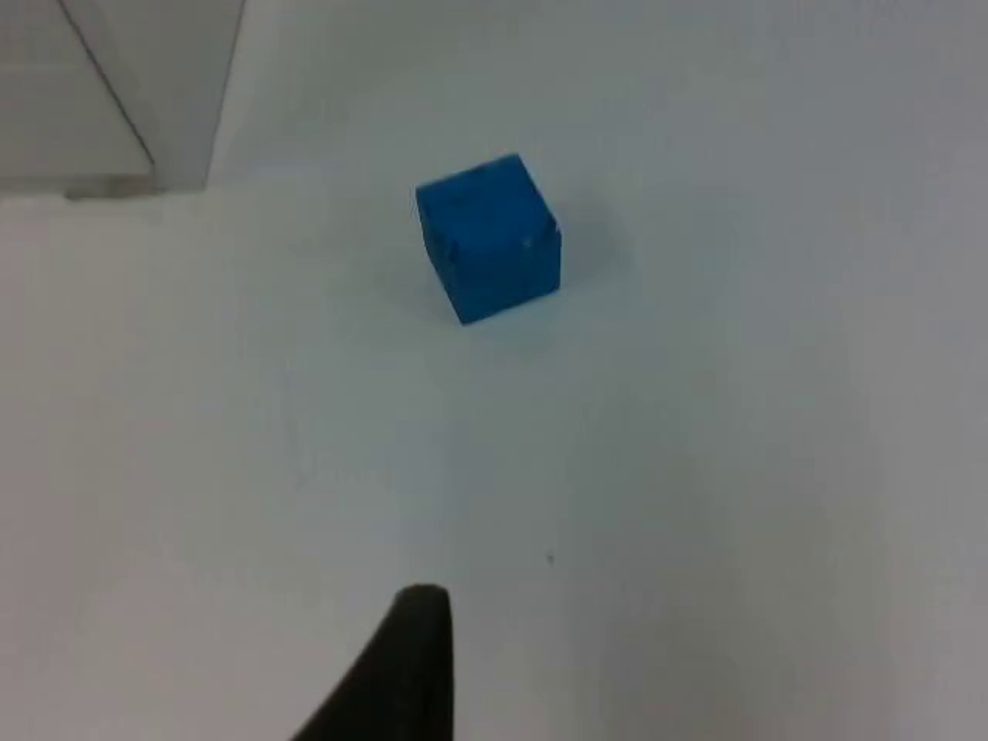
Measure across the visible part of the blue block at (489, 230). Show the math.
Real size ~ 6.5 cm
Opposite edges: (466, 169), (518, 305)
Size in pixels = sqrt((518 - 466)**2 + (305 - 169)**2) = 146 px
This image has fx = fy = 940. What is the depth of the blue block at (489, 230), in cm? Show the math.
Distance = focal length * real size / size in pixels = 940 * 6.5 / 146 = 41.8 cm
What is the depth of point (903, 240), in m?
0.45
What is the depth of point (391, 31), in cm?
52.9
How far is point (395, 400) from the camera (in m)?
0.42
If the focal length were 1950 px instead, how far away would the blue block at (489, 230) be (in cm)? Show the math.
Distance = focal length * real size / size in pixels = 1950 * 6.5 / 146 = 86.8 cm
